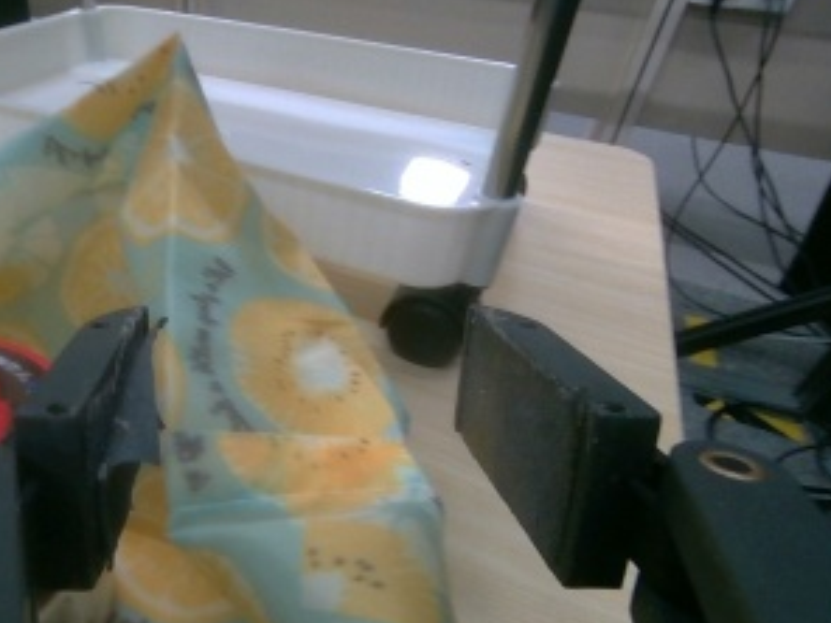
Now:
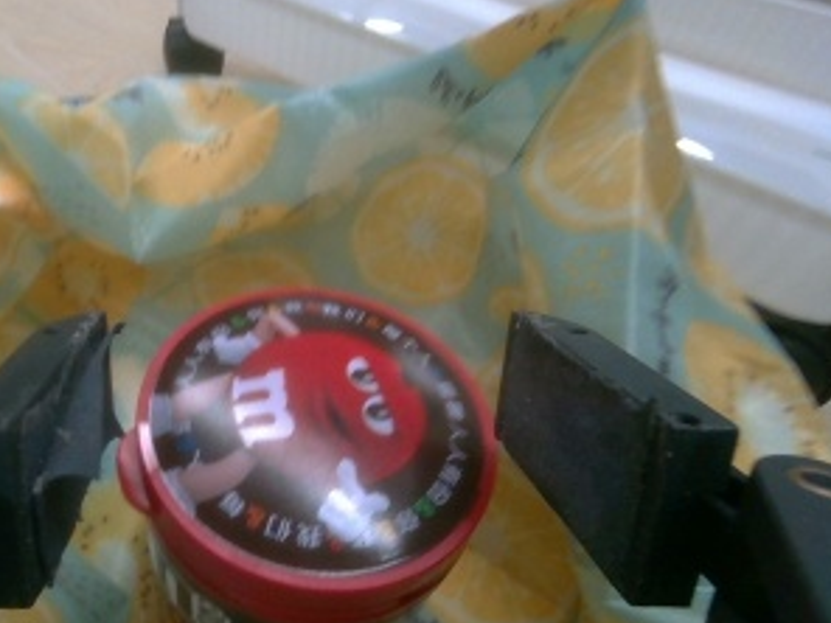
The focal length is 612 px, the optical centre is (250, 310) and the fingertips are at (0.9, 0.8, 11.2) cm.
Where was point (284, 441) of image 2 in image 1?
out of view
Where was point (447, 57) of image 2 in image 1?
[49, 126]
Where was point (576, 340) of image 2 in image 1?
[87, 334]
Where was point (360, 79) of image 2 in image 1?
out of view
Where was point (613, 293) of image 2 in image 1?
[159, 286]
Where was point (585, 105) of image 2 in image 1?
[150, 147]
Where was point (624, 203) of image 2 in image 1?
[165, 215]
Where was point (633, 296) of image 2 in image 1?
[170, 285]
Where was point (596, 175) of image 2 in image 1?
[152, 199]
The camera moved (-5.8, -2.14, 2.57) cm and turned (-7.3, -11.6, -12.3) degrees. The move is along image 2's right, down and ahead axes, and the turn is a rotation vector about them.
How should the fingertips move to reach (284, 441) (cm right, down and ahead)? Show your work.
In image 1: out of view, so can't triangulate
Estimated depth ≈ 8.8 cm
Right of the camera = (x - centre x) * depth / focal length = (284 - 250) * 8.8 / 612 = 0.5 cm
Down from the camera = (y - centre y) * depth / focal length = (441 - 310) * 8.8 / 612 = 1.9 cm
Offset = (right, down, depth) - fingertips = (0.5, 1.9, 8.8) - (0.9, 0.8, 11.2) = (-0.4, 1.1, -2.4) cm
Is that point where the fingertips would close? maybe
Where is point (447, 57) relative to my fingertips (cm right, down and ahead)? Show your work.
In image 1: (49, 126)
Lens distortion: small
Without the rotation = (49, 126) rotated by (7.3, 11.6, 12.3) degrees = (224, 20)
Shift in x = 224 - 447 = -223 px
Pixels from centre = 224 - 250 = -26 px
Depth = (focal length * move right - pixels from centre * move ahead) / shift = (612 * (-5.8) - (-26) * 2.57) / (-223) = (-3549.6 - (-66.82)) / (-223) = -3482.78 / (-223) = 15.6 cm
Right of the camera = (x - centre x) * depth / focal length = (447 - 250) * 15.6 / 612 = 5.0 cm
Down from the camera = (y - centre y) * depth / focal length = (57 - 310) * 15.6 / 612 = -6.4 cm
Offset = (right, down, depth) - fingertips = (5.0, -6.4, 15.6) - (0.9, 0.8, 11.2) = (4.1, -7.2, 4.4) cm
Is that point where the fingertips would close? no
